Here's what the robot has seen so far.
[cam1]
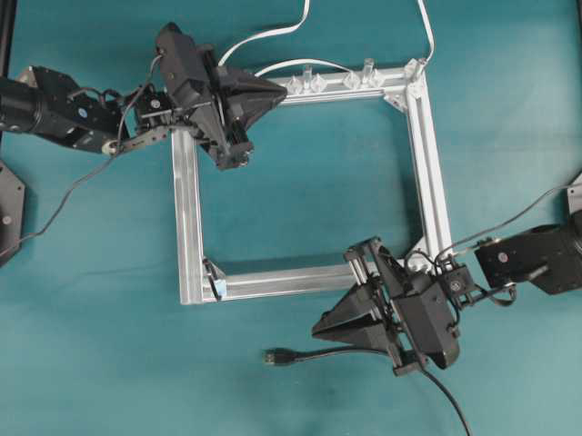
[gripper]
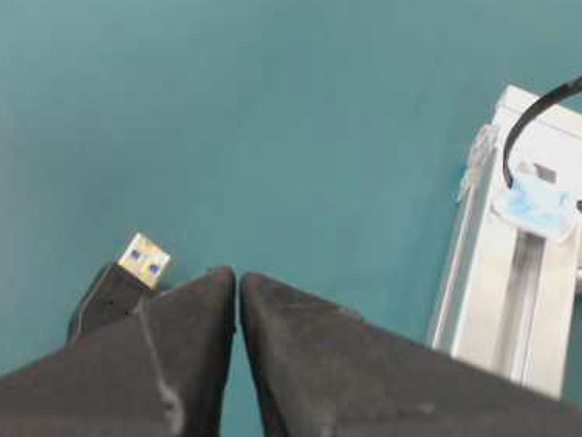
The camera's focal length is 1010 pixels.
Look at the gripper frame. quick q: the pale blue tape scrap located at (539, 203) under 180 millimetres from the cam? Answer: Nope
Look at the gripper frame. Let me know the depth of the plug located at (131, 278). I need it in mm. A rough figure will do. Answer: 260 millimetres.
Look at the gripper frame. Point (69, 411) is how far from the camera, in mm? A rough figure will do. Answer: It's roughly 95 millimetres from the lens.
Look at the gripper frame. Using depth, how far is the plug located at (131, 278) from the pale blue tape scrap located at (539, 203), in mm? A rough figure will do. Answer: Just about 114 millimetres.
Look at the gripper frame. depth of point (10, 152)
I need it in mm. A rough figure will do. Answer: I'd say 285 millimetres.
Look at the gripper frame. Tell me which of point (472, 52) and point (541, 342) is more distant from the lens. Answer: It would be point (472, 52).
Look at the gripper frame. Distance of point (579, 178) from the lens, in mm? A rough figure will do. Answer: Roughly 302 millimetres from the viewpoint.
